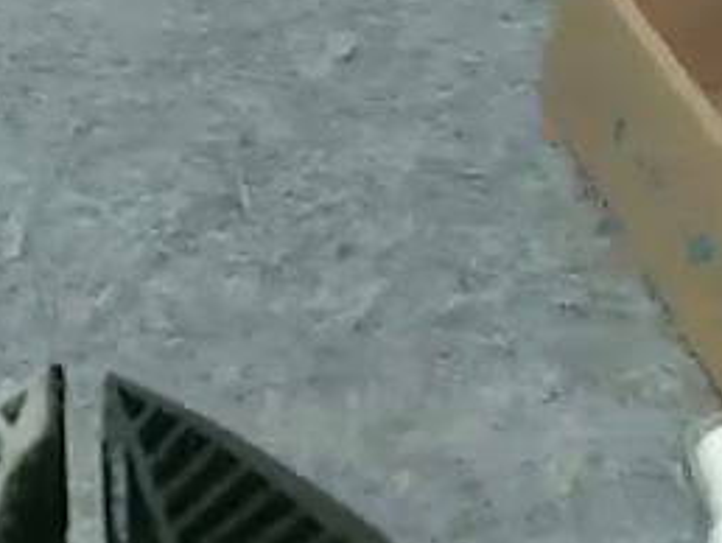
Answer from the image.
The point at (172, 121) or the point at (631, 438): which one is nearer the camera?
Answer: It looks like the point at (631, 438) is nearer.
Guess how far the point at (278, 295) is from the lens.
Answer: Estimated at 31 centimeters.
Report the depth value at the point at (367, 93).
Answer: Its depth is about 38 centimeters.
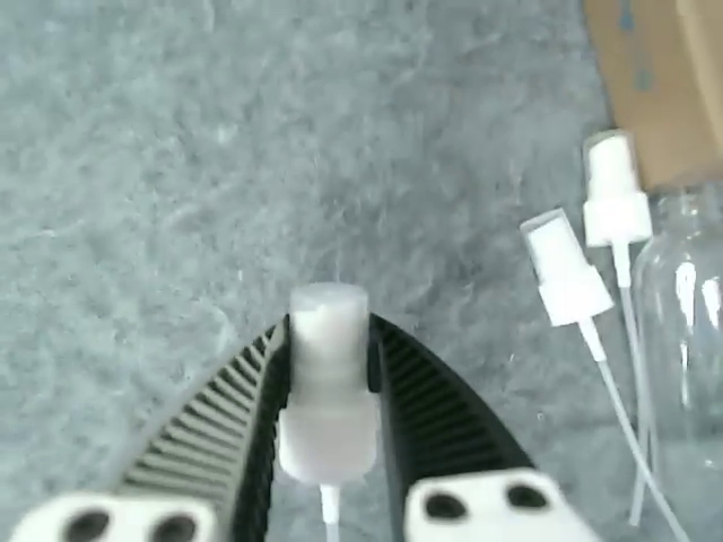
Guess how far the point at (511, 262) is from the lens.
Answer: Estimated at 21 centimeters.
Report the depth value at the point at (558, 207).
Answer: Its depth is about 21 centimeters.
